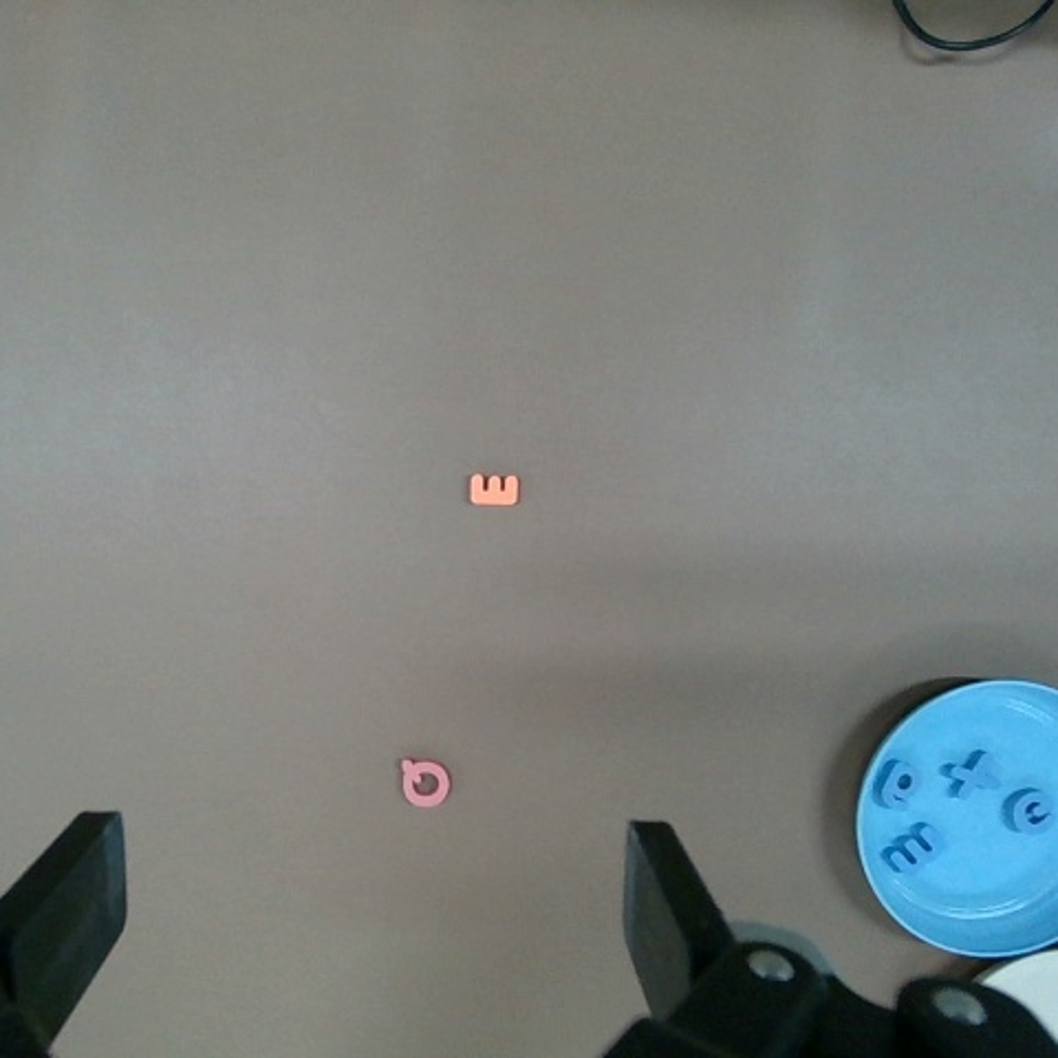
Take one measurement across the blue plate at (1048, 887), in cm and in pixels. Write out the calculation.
True span ~ 19.9 cm
Edge pixels: (990, 682), (990, 957)
Apparent span = 957 - 682 = 275 px
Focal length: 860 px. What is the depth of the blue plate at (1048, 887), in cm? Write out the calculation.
Distance from the camera = focal length * true span / apparent span = 860 * 19.9 / 275 = 62.2 cm
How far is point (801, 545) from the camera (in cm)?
60.3
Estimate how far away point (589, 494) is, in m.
0.598
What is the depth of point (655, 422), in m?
0.595
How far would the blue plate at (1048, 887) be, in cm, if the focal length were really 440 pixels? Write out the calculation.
Distance from the camera = focal length * true span / apparent span = 440 * 19.9 / 275 = 31.8 cm
